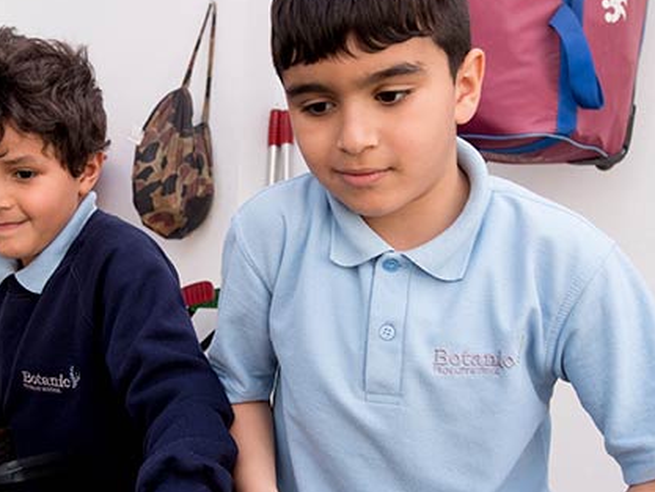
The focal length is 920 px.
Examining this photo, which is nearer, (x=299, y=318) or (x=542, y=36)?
(x=299, y=318)

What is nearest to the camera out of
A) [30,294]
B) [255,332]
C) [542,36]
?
[255,332]

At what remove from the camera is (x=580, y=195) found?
1.79 meters

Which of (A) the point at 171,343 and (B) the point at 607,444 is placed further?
(A) the point at 171,343

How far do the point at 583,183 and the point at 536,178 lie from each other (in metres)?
0.09

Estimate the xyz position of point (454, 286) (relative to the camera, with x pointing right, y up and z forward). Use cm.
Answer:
(12, -4, 89)

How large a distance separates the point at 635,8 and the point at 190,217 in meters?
1.10

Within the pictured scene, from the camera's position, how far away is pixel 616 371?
2.64ft

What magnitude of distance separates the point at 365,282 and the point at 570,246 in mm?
197

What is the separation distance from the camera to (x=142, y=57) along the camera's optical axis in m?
2.40

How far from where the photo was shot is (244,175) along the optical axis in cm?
219

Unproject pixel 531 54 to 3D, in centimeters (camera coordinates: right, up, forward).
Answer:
(33, 31, 154)

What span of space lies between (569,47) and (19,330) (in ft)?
3.16

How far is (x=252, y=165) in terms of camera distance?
2198 millimetres

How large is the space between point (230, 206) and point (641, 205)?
3.12ft

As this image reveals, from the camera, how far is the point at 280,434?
0.98 meters

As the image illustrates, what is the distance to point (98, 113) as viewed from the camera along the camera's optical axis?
1401 mm

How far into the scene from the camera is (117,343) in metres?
1.11

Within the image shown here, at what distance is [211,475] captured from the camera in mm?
860

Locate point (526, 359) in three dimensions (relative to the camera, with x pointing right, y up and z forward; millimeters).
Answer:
(188, -107, 876)

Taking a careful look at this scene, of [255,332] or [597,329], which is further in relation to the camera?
[255,332]

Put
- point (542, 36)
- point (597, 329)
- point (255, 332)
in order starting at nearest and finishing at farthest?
point (597, 329) → point (255, 332) → point (542, 36)

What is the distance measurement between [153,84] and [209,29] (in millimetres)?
234
